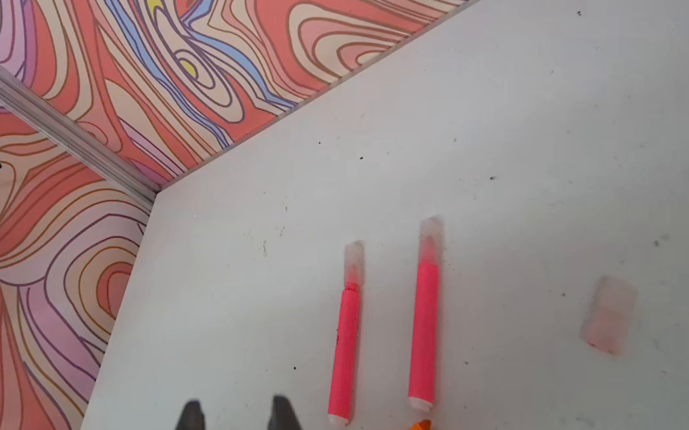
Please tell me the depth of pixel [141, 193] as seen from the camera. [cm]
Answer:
77.0 centimeters
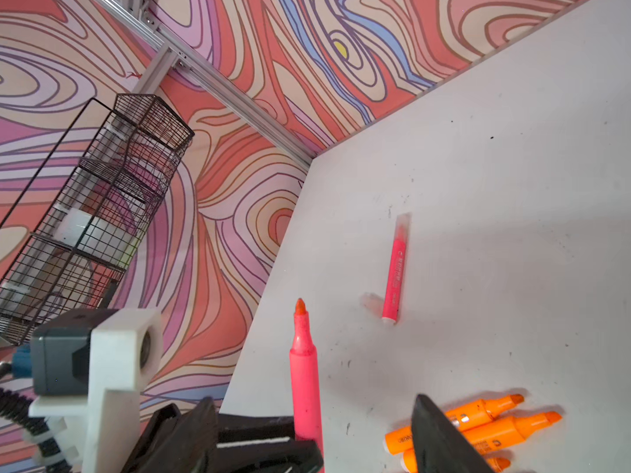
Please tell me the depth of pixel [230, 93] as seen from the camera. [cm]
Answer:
67.8 centimeters
